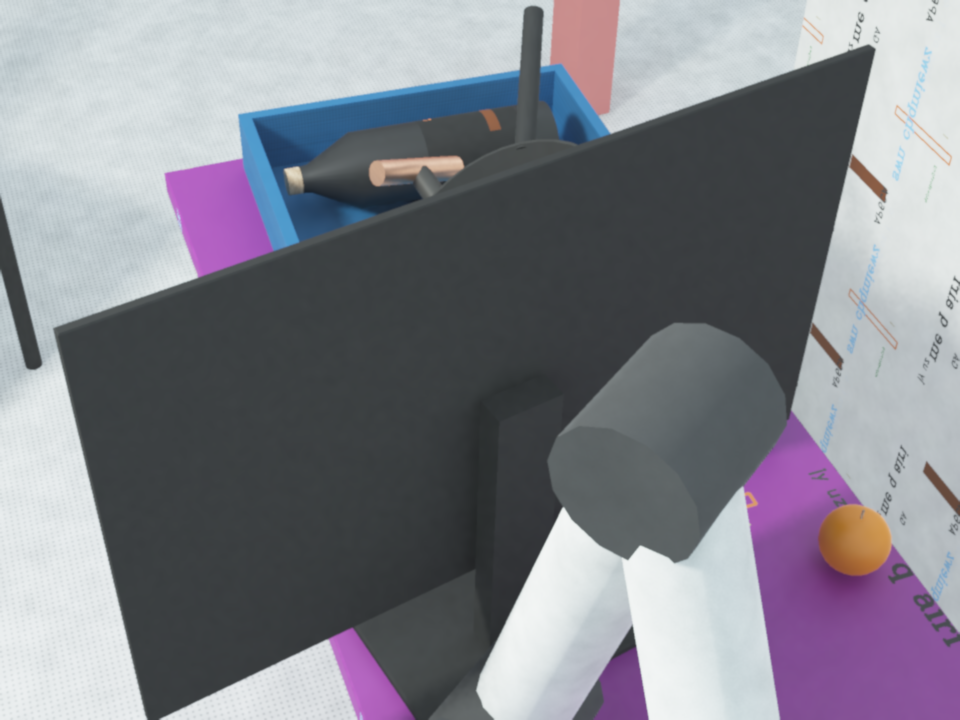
lens-to-spot at pixel 205,472 distance (metres) = 0.918
the monitor at 431,386 distance from lens (metres) = 0.990
front-most of the spot at pixel 541,534, the spot at pixel 366,353 = spot at pixel 366,353
far object the spot at pixel 213,701 vs the spot at pixel 772,335 = spot at pixel 213,701
the spot at pixel 426,615 z-depth (metres) = 1.220
the spot at pixel 327,541 depth estimate (metres) = 1.030
